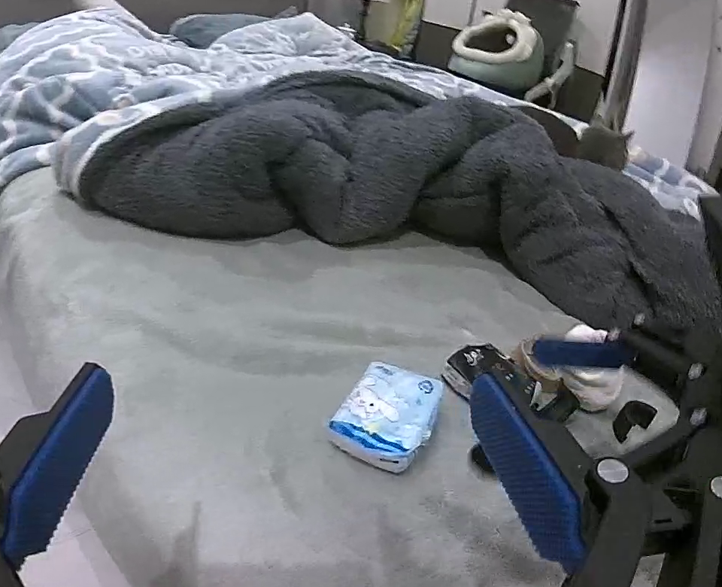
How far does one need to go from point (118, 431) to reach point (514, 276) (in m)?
0.429

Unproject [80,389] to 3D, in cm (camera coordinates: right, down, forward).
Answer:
(-6.4, 2.4, 9.2)

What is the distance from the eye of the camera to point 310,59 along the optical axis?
146.5cm

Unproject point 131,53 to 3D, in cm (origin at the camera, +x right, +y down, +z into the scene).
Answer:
(-46.1, -48.8, 76.9)

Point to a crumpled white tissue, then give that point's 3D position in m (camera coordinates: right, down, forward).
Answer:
(598, 387), at (0.188, 0.077, 0.326)

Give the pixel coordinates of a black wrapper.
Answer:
(477, 366)

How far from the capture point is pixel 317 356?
0.348 metres

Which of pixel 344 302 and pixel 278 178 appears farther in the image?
pixel 278 178

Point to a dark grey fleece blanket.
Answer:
[406, 165]

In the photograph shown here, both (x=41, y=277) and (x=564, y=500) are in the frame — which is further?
(x=41, y=277)

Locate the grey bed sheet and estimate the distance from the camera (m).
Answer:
(233,345), 0.339 m

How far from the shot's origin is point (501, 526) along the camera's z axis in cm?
25.2

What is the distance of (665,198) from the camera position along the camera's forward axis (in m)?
0.853

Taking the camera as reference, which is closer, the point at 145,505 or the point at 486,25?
the point at 145,505

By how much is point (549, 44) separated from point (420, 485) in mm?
2069

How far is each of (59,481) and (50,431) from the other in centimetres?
1.1

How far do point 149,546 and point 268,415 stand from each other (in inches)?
4.86

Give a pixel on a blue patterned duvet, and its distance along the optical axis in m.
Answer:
(83, 97), 0.546 m

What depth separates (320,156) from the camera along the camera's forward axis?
1.487 feet

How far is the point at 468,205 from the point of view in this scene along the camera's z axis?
49.0cm

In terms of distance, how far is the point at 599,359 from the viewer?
0.769 feet

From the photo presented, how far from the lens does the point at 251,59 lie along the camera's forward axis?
1.251m

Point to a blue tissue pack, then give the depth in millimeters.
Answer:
(387, 417), 292 millimeters
